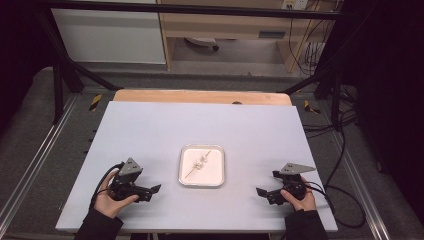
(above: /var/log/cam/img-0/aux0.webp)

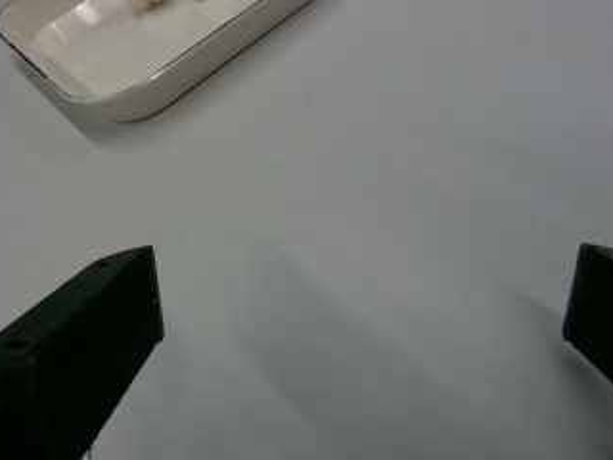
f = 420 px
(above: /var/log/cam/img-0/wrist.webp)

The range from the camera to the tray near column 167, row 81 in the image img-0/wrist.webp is 17.3 centimetres.
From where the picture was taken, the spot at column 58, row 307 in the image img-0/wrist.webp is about 6.5 centimetres away.
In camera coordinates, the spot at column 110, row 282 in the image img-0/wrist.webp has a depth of 7.3 centimetres.
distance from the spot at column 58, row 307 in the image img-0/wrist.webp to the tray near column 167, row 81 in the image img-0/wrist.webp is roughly 13.2 centimetres
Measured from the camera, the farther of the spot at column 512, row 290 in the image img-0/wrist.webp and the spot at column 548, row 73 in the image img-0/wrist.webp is the spot at column 548, row 73 in the image img-0/wrist.webp.
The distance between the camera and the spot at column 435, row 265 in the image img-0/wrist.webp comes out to 11.6 centimetres.
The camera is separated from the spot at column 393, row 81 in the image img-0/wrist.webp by 16.2 centimetres.
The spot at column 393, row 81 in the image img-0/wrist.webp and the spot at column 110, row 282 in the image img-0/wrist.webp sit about 13.1 centimetres from each other.
